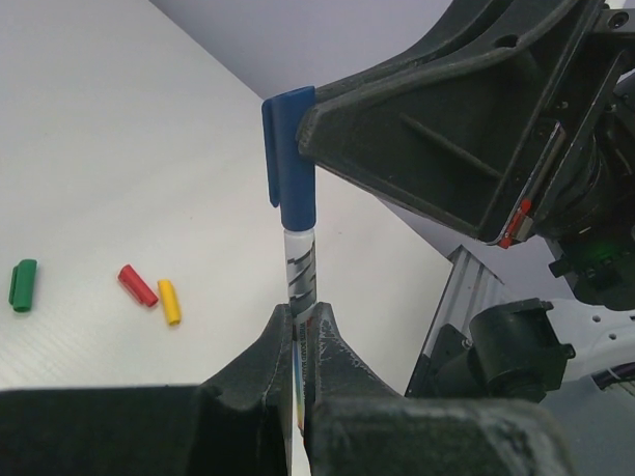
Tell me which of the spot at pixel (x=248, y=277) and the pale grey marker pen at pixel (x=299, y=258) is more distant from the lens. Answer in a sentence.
Between the pale grey marker pen at pixel (x=299, y=258) and the spot at pixel (x=248, y=277), the one that lies farther from the camera is the spot at pixel (x=248, y=277).

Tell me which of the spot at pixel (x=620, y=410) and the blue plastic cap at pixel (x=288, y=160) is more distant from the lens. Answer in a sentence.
Between the blue plastic cap at pixel (x=288, y=160) and the spot at pixel (x=620, y=410), the one that lies farther from the camera is the spot at pixel (x=620, y=410).

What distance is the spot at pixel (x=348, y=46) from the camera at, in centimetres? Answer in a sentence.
Measured from the camera, the spot at pixel (x=348, y=46) is 61.7 cm away.

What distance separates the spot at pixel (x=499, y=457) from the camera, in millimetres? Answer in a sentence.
The distance from the camera to the spot at pixel (x=499, y=457) is 33 mm.

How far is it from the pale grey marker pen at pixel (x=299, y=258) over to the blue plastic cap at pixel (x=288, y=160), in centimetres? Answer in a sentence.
The real-world distance between the pale grey marker pen at pixel (x=299, y=258) and the blue plastic cap at pixel (x=288, y=160) is approximately 3.2 cm.

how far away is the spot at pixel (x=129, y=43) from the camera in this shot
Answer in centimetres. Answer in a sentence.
From the lens, the spot at pixel (x=129, y=43) is about 57.9 cm away.

